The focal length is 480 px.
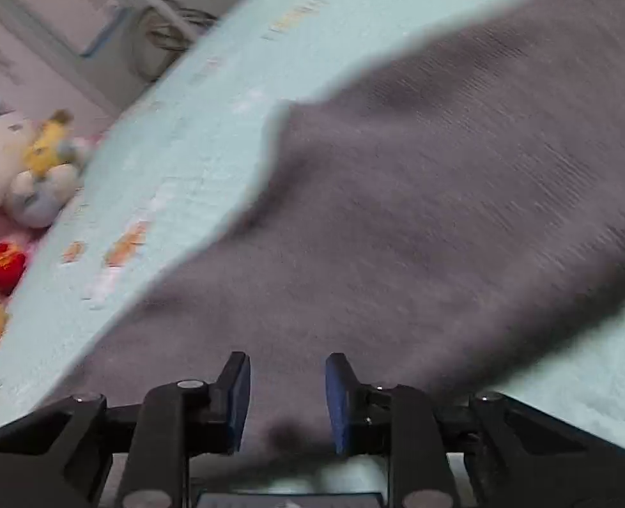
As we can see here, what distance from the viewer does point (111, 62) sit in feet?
7.734

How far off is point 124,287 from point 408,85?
35.2 cm

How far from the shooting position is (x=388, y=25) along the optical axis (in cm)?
38.3

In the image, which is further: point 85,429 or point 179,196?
point 179,196

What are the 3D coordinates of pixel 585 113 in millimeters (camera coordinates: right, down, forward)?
(101, -51, 149)

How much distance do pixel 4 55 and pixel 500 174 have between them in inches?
107.82

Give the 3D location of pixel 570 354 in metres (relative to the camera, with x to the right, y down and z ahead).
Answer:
(0.077, 0.030, 0.125)

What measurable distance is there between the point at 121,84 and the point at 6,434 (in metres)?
2.791

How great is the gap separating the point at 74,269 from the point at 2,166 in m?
0.936

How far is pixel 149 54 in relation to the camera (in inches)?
92.93

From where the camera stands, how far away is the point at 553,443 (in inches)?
2.77

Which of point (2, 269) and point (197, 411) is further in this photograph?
point (2, 269)

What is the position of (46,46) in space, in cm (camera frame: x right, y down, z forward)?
(-150.8, -119.2, 223.2)

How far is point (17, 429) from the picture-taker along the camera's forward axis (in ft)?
0.220

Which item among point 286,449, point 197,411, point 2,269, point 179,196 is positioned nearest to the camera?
point 197,411

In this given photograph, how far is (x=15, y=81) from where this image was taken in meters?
2.017

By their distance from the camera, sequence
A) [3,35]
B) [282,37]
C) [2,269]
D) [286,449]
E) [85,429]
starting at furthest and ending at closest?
[3,35] > [2,269] > [282,37] > [286,449] > [85,429]

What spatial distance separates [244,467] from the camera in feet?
0.520

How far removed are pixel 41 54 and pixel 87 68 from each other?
0.319 m

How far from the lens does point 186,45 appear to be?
2.345 m

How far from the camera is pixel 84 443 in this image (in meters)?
0.068

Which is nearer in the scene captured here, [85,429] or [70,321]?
[85,429]

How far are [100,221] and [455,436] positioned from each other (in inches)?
31.36
